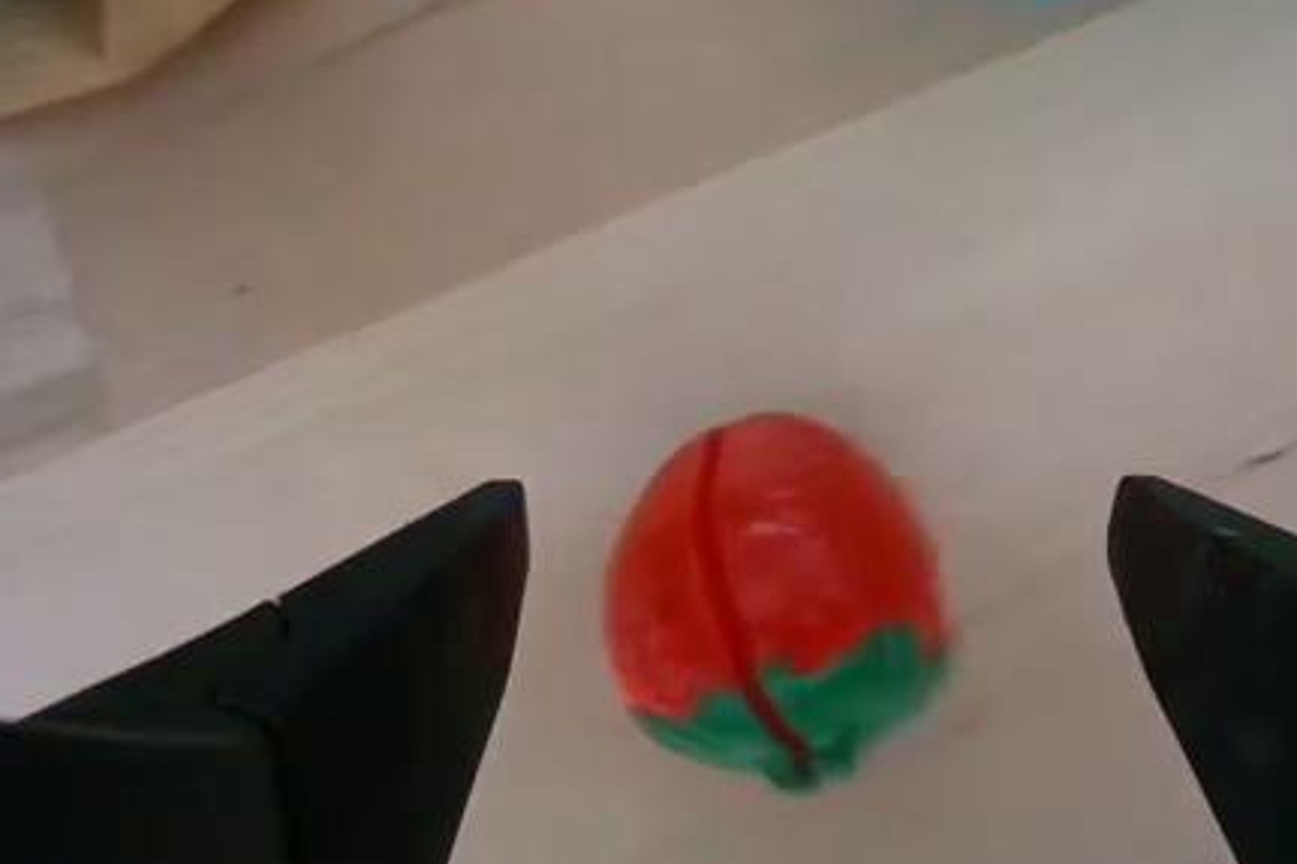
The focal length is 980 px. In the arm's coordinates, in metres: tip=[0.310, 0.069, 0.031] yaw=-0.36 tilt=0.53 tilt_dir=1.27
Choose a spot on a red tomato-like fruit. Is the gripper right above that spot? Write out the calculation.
Red tomato-like fruit: pixel (771, 600)
Where the gripper would land: (792, 523)
Error right in the image ≈ -0.003 m
Error up in the image ≈ -0.010 m
Image right, in the arm's axes = (cos(yaw), sin(yaw)) = (cos(-0.36), sin(-0.36)) = (0.936, -0.352)
Image up, in the arm's axes = (-sin(yaw), cos(yaw)) = (0.352, 0.936)
Move = error right × image right + error up × image up = -0.003 × (0.936, -0.352) + (-0.010) × (0.352, 0.936) = (-0.006, -0.008) m
Goal = tip + move = (0.310, 0.069) + (-0.006, -0.008) = (0.304, 0.061) m
Distance to move = √((-0.006)² + (-0.008)²) = 0.010 m
Lined up (within 0.02 m)? 0.010 < 0.02, so yes
